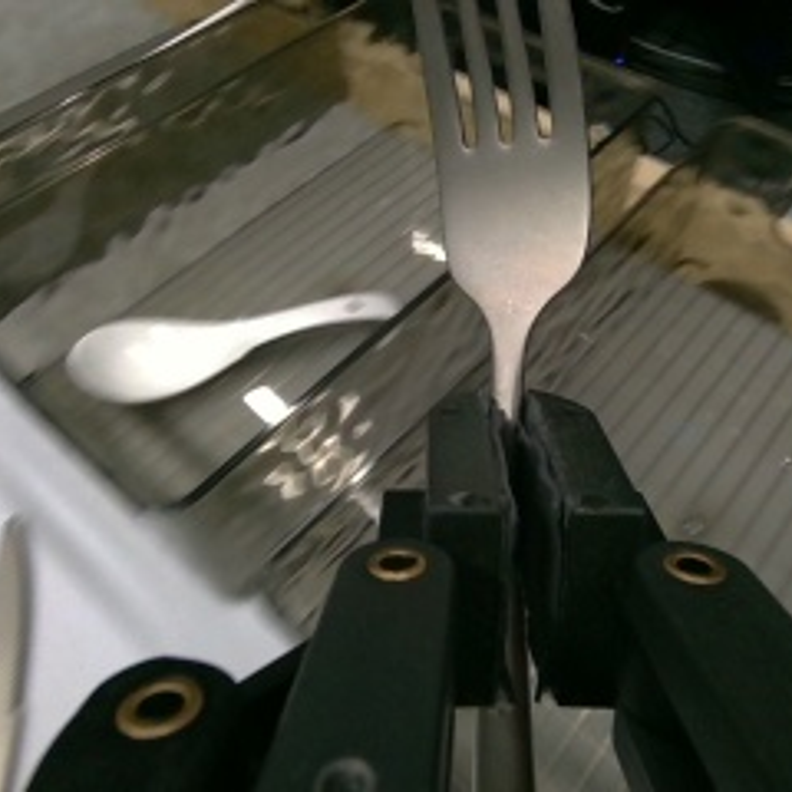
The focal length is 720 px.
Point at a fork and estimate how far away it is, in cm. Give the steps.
Pixel: (513, 166)
Endpoints: (443, 212), (590, 193)
Apparent size = sqrt((590 - 443)**2 + (212 - 193)**2) = 148 px
Physical size ~ 2.2 cm
Depth = focal length * physical size / apparent size = 720 * 2.2 / 148 = 10.7 cm
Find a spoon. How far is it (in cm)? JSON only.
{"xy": [143, 358], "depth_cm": 29.6}
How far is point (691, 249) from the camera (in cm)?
33.2
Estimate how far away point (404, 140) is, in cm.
40.2
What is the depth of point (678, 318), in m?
0.325
